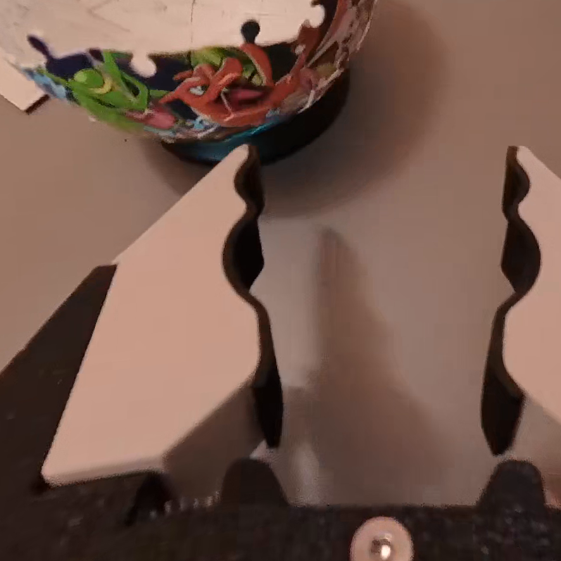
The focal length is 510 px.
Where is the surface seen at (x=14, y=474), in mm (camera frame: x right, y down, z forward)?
(-29, 21, 72)

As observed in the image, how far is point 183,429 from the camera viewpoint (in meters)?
0.072

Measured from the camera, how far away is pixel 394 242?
184 mm

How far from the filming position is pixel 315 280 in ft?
0.613

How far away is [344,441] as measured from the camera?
16.7cm

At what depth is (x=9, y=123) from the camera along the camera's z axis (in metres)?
0.248

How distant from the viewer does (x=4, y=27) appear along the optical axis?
0.510ft

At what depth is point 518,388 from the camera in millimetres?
68

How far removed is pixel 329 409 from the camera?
0.172m

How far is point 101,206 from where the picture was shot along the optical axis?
0.221 metres
